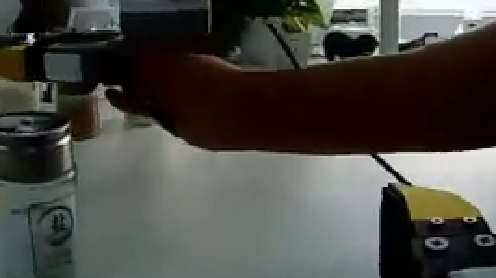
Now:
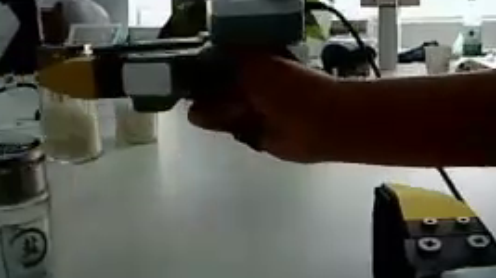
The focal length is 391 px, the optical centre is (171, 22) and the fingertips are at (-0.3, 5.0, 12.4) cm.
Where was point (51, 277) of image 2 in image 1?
[73, 256]
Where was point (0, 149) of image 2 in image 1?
[30, 126]
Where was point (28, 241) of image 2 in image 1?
[57, 219]
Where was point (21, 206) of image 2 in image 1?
[48, 185]
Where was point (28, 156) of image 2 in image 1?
[57, 134]
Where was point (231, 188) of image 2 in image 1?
[236, 175]
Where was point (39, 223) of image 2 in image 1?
[67, 201]
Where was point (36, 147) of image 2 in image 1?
[64, 125]
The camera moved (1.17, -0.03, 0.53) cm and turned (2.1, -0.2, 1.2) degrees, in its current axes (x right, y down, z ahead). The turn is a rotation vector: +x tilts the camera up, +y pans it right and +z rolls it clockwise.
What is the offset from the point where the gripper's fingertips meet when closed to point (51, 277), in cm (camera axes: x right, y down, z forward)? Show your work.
Same point in image 1: (73, 256)
Lens distortion: too large to triangulate
Depth by eye ≈ 15.3 cm
Right of the camera ≈ -5.8 cm
Down from the camera ≈ 12.4 cm
From the fingertips = (right, down, depth) - fingertips = (-5.8, 12.4, 15.3) - (-0.3, 5.0, 12.4) = (-5.5, 7.4, 2.9) cm
Is that point where the fingertips would close? no
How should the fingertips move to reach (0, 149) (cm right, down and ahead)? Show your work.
Same point in image 1: (30, 126)
Lens distortion: too large to triangulate
Depth by eye ≈ 15.7 cm
Right of the camera ≈ -7.6 cm
Down from the camera ≈ 5.7 cm
From the fingertips = (right, down, depth) - fingertips = (-7.6, 5.7, 15.7) - (-0.3, 5.0, 12.4) = (-7.3, 0.7, 3.3) cm
Is that point where the fingertips would close? no
